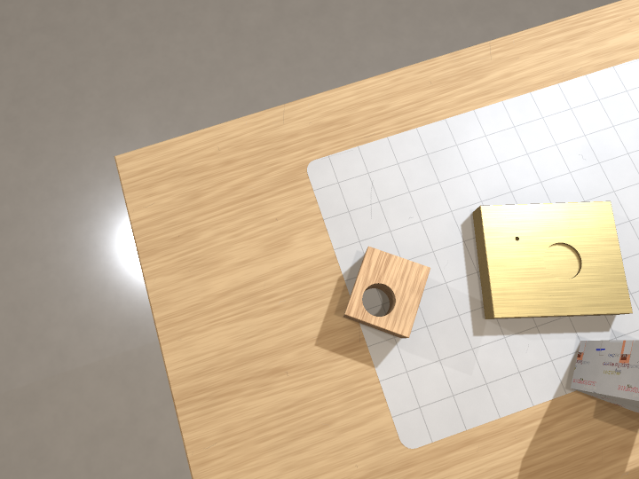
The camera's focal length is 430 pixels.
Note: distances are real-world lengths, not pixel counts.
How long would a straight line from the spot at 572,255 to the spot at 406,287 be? around 17 cm
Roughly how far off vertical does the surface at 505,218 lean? around 90 deg
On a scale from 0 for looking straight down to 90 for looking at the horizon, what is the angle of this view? around 13 deg
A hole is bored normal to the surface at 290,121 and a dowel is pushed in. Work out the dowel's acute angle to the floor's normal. around 0 deg
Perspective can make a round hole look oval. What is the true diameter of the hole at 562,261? around 4 cm
